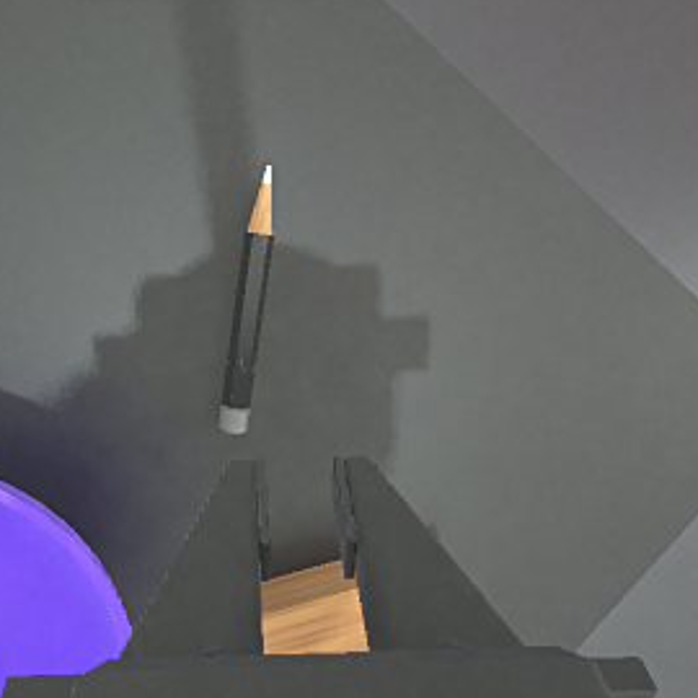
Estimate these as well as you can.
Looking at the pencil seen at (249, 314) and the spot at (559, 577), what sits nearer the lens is the pencil seen at (249, 314).
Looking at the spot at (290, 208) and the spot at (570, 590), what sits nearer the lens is the spot at (290, 208).
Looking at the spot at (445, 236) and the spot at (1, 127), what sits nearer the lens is the spot at (1, 127).
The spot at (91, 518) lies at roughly 22.4 centimeters from the camera.
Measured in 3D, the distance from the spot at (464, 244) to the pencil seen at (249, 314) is 7.8 centimeters.
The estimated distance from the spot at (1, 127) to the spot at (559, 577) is 25.2 centimeters.
